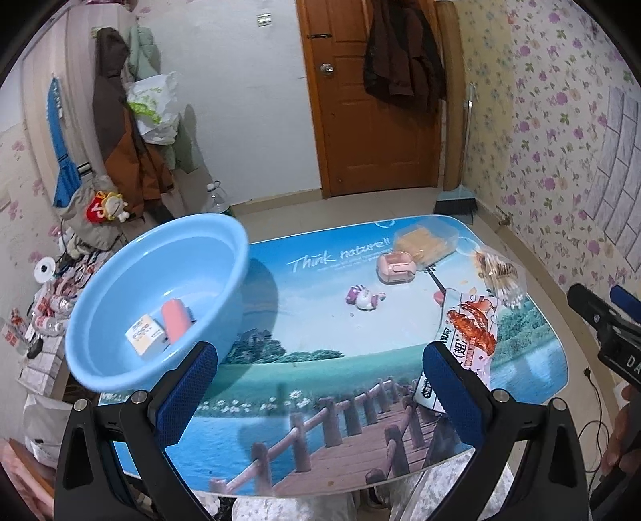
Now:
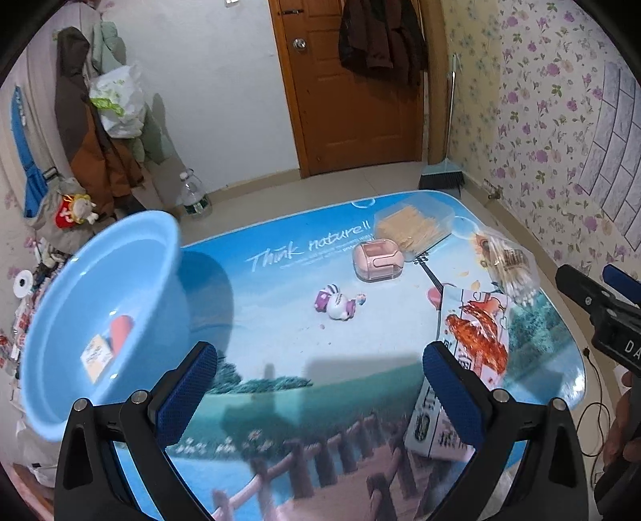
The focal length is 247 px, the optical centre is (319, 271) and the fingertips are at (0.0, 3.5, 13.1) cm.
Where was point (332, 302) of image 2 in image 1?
[361, 295]
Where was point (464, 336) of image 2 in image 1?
[461, 326]
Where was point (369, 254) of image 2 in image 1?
[389, 262]
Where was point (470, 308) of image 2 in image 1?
[466, 306]
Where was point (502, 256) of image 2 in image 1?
[495, 268]
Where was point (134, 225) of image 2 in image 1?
[191, 223]
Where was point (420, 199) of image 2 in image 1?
[431, 222]
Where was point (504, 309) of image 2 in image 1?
[494, 308]
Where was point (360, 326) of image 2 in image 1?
[381, 315]
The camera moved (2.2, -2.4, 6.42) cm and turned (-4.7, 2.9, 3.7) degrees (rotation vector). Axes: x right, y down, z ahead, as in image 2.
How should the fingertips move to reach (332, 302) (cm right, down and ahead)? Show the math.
Same point in image 1: (361, 295)
Lens distortion: small
Without the rotation = (361, 295) rotated by (4.7, -2.9, -3.7) degrees = (349, 272)
Parallax in y = 272 − 302 = -30 px
Pixels from centre = 272 − 271 = 1 px
Depth = (focal length × move down − pixels from centre × move ahead) ÷ parallax = (247 × (-2.4) − 1 × 6.42) ÷ (-30) = (-592.8 − 6.42) ÷ (-30) = -599.22 ÷ (-30) = 20.0 cm
Right of the camera = (x − centre x) × depth ÷ focal length = (332 − 319) × 20.0 ÷ 247 = 1.1 cm
Down from the camera = (y − centre y) × depth ÷ focal length = (302 − 271) × 20.0 ÷ 247 = 2.5 cm
Offset = (right, down, depth) − fingertips = (1.1, 2.5, 20.0) − (0.0, 3.5, 13.1) = (1.1, -1.0, 6.9) cm
Is that point where the fingertips would close? no
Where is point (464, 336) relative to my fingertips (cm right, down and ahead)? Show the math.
Same point in image 1: (461, 326)
Lens distortion: noticeable, but triangulation still works here
Without the rotation = (461, 326) rotated by (4.7, -2.9, -3.7) degrees = (446, 295)
Parallax in y = 295 − 336 = -41 px
Pixels from centre = 295 − 271 = 24 px
Depth = (focal length × move down − pixels from centre × move ahead) ÷ parallax = (247 × (-2.4) − 24 × 6.42) ÷ (-41) = (-592.8 − 154.08) ÷ (-41) = -746.88 ÷ (-41) = 18.2 cm
Right of the camera ≈ 12.6 cm
Down from the camera ≈ 5.6 cm
Offset = (right, down, depth) − fingertips = (12.6, 5.6, 18.2) − (0.0, 3.5, 13.1) = (12.6, 2.1, 5.1) cm
Is that point where the fingertips would close? no
